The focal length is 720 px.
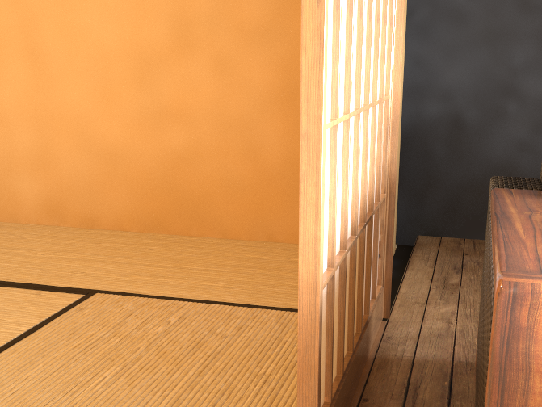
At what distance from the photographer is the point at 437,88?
3.18 metres

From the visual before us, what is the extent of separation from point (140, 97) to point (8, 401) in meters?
1.78

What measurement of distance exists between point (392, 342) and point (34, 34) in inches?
87.5

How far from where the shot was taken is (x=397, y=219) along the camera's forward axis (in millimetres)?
3340

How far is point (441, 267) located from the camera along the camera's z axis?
2824 mm

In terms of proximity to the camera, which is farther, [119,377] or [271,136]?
[271,136]

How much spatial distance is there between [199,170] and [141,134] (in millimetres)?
313

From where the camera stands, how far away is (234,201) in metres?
3.22

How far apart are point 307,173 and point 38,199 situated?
256 centimetres

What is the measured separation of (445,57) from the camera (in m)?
3.14

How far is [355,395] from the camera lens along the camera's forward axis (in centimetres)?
176

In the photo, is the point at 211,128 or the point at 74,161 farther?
the point at 74,161

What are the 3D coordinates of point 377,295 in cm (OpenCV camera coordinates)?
(32, 28, 214)

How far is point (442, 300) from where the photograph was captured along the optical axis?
8.04 feet

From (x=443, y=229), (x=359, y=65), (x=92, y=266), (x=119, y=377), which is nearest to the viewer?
(x=359, y=65)

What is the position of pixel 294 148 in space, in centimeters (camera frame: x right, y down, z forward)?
(10, -24, 310)

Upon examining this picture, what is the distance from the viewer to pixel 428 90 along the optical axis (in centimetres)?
319

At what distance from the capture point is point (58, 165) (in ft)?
11.3

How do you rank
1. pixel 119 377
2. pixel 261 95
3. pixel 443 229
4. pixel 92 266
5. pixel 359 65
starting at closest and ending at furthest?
pixel 359 65 → pixel 119 377 → pixel 92 266 → pixel 261 95 → pixel 443 229

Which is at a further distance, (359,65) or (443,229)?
(443,229)

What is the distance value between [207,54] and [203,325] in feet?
4.45

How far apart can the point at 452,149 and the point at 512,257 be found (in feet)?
7.18

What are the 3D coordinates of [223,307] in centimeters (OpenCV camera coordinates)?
(-16, 35, 239)
